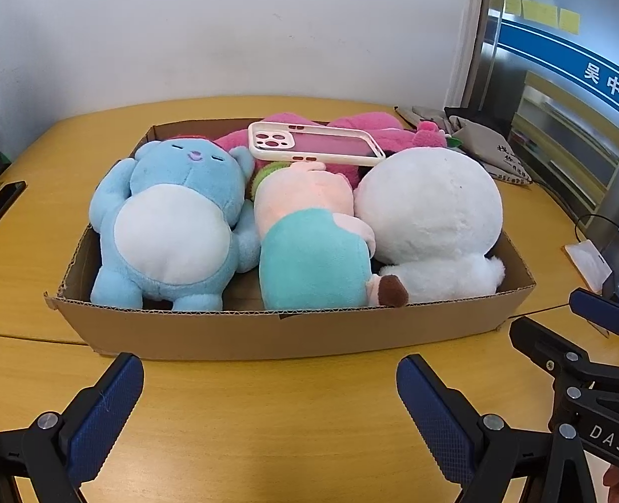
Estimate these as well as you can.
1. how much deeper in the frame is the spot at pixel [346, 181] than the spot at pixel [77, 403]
Roughly 8.8 in
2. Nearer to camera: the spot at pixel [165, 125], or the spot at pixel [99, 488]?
The spot at pixel [99, 488]
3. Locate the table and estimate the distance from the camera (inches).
[255, 471], 7.3 in
